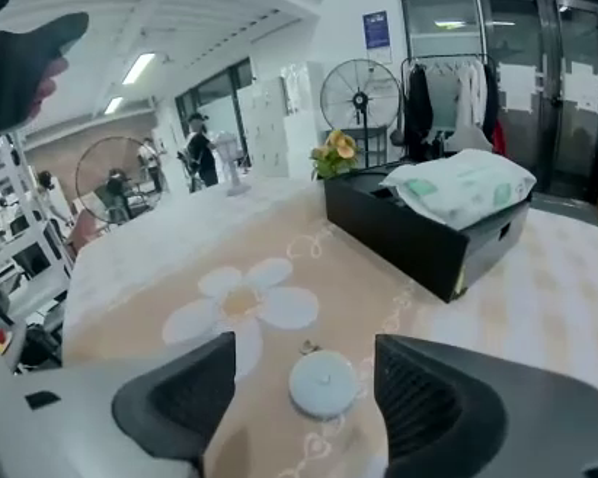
[request] Which is nearer in depth, the surface at [328, 352] or the surface at [278, 44]? Tell me briefly.
[reply] Should be the surface at [328, 352].
[request] Of the surface at [373, 151] and the tape measure at [323, 382], is the latter farther from the camera?
[reply] no
[request] Is it the surface at [479, 292] or the surface at [271, 378] that's farther from the camera? Answer in a sentence.
[reply] The surface at [479, 292] is deeper.
[request] Camera distance of the surface at [383, 61]? Tell me briefly.
[reply] About 2.147 m from the camera.
[request] Compute the depth of the surface at [460, 138] in camera coordinates. Tell me briefly.
[reply] 1.819 m from the camera.
[request] Work out how far the surface at [479, 292] is from the tape measure at [323, 382]. Answer in a sentence.
[reply] My estimate is 0.203 m.
